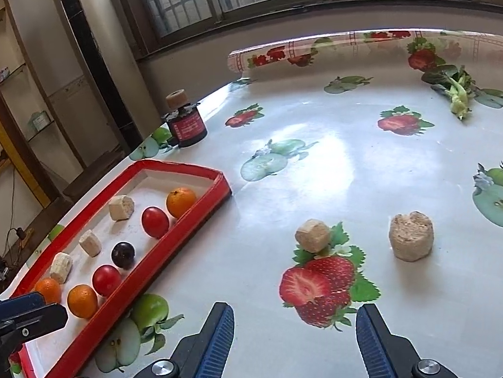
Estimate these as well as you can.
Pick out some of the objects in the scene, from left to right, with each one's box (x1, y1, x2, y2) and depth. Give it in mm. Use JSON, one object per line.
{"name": "beige wooden block", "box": [49, 252, 72, 284], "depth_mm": 291}
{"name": "orange fruit", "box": [67, 284, 98, 320], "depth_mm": 231}
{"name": "beige wooden block", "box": [78, 230, 102, 257], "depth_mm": 300}
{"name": "red tomato", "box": [92, 265, 123, 297], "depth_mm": 246}
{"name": "beige wooden block", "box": [108, 195, 134, 221], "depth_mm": 336}
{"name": "dark purple ball", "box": [111, 242, 135, 270], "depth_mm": 272}
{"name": "red tomato", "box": [141, 207, 170, 239], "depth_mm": 287}
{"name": "black container", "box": [165, 90, 207, 148], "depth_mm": 436}
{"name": "orange fruit", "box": [166, 187, 197, 219], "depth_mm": 299}
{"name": "beige wooden block", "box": [295, 219, 331, 253], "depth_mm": 229}
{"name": "beige wooden block", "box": [389, 211, 434, 262], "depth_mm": 199}
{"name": "green vegetable", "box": [421, 65, 474, 120], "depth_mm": 354}

